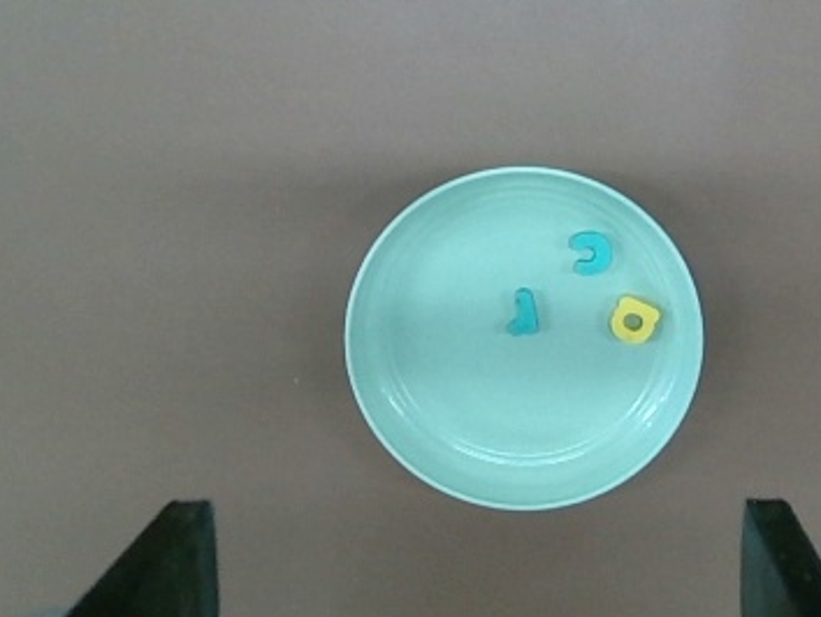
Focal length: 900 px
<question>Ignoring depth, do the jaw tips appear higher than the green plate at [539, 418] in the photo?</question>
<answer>no</answer>
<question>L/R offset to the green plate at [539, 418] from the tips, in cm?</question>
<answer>right: 1.0</answer>
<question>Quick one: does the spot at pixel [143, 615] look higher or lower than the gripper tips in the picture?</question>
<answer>lower</answer>
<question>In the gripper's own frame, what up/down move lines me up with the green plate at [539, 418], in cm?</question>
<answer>down: 10.7</answer>
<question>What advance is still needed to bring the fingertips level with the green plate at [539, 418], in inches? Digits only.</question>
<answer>13.7</answer>
